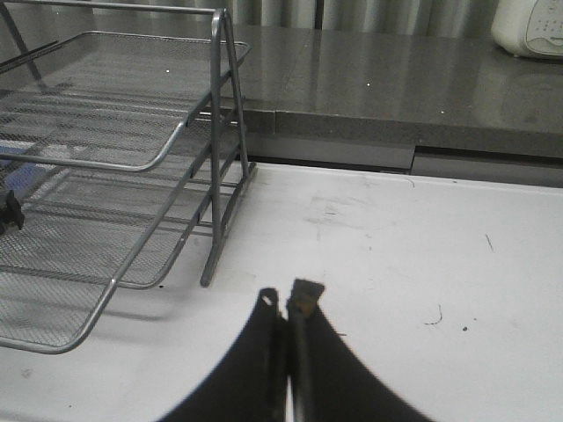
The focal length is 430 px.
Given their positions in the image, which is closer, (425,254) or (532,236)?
(425,254)

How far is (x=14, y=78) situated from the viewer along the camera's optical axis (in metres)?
0.541

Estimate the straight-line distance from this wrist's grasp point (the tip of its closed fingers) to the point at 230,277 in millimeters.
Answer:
386

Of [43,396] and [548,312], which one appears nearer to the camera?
[43,396]

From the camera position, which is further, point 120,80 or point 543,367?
point 120,80

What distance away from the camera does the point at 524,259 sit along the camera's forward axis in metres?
0.533

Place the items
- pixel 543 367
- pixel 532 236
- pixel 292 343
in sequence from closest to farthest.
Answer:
pixel 292 343 → pixel 543 367 → pixel 532 236

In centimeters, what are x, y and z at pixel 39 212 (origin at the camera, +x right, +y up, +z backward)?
(-31.0, -1.5, -56.5)

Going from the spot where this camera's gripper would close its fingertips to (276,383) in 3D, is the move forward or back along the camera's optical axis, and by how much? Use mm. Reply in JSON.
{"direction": "back", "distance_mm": 41}

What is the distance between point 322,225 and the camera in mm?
583

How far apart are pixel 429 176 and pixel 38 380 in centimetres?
58.6

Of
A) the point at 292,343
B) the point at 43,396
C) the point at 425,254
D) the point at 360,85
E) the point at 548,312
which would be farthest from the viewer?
the point at 360,85

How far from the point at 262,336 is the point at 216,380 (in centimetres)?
1.6

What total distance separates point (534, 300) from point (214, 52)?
1.416ft

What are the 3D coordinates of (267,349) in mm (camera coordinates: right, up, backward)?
(-2, -28, -82)

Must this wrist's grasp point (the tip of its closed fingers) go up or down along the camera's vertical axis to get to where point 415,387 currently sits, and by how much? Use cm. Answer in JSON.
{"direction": "down", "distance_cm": 13.2}

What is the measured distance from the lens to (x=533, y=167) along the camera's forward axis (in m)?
0.666

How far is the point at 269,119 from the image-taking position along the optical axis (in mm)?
673

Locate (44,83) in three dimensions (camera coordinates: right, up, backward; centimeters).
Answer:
(-29.6, 14.8, -55.3)

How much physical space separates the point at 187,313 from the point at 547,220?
0.499 meters

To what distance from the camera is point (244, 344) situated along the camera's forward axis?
84mm

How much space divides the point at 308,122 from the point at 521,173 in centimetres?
33.8

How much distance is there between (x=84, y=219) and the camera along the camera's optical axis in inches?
21.86

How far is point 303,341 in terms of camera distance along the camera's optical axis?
0.277ft

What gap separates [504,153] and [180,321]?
1.739 feet

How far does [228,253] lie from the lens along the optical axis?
529 millimetres

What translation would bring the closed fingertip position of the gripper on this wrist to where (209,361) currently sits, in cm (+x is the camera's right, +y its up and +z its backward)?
(-6.6, -11.6, -28.4)
